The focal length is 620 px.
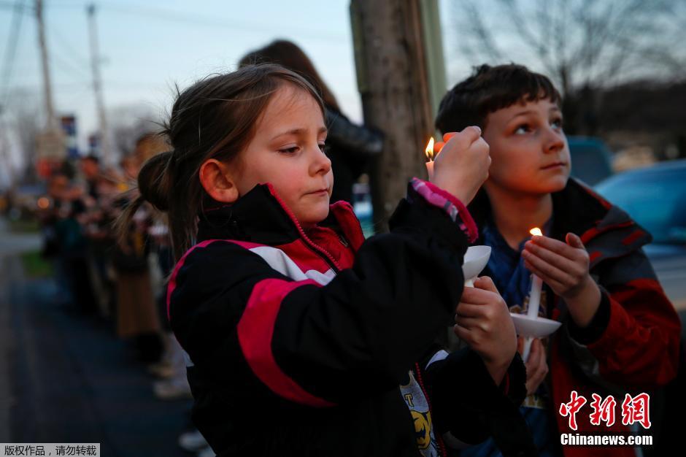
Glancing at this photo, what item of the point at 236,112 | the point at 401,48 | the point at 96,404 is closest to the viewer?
the point at 236,112

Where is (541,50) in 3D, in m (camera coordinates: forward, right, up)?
(21.89, 7.00, 6.26)

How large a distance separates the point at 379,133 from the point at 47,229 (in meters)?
9.11

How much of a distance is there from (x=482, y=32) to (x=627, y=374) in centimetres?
2144

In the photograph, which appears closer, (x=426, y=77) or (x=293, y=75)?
(x=293, y=75)

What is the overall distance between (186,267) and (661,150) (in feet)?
118

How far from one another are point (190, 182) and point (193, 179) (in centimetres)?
1

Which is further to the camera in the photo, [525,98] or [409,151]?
[409,151]

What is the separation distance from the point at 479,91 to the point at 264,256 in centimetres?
92

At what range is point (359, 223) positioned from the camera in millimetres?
1492

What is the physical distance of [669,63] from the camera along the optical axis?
21344 mm

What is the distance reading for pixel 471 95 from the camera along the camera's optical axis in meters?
1.82

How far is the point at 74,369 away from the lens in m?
6.38

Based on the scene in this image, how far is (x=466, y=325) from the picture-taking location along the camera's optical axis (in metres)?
1.31

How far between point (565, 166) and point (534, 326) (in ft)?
1.73

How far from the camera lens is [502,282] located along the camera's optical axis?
1769mm

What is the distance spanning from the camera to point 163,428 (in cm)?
458

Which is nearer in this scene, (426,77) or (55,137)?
(426,77)

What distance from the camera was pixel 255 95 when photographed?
4.37 ft

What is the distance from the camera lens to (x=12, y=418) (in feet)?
16.1

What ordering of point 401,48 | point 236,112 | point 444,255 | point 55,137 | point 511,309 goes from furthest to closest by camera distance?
point 55,137, point 401,48, point 511,309, point 236,112, point 444,255

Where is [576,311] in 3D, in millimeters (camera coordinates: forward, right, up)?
(1525, 574, -203)

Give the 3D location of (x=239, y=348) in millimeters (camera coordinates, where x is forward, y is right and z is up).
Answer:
(1093, -183, -211)
